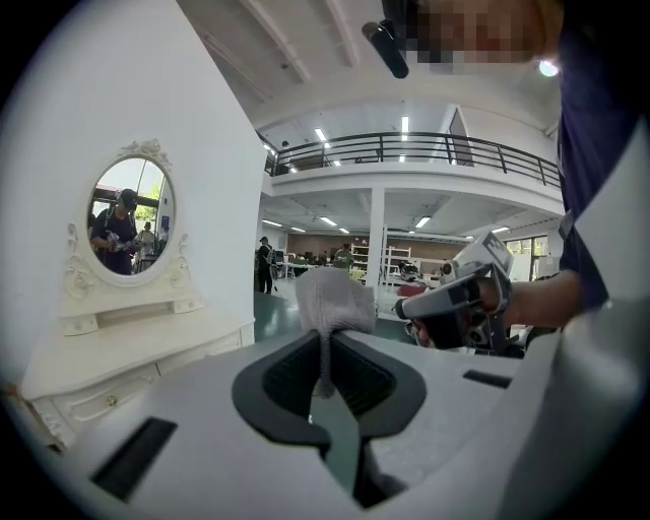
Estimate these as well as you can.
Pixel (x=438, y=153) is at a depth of 2.37 metres.
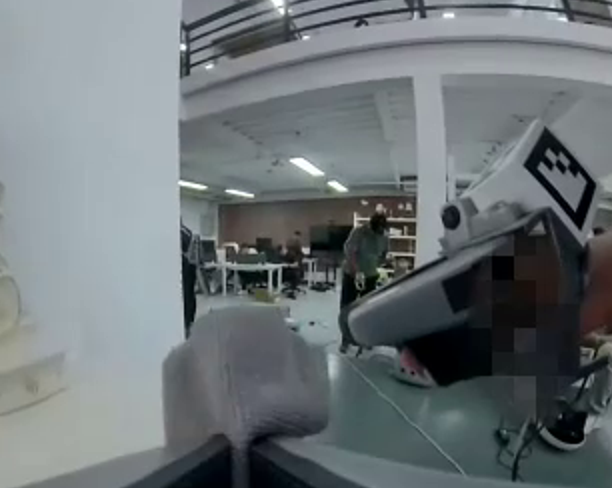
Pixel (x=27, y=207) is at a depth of 0.46 metres.
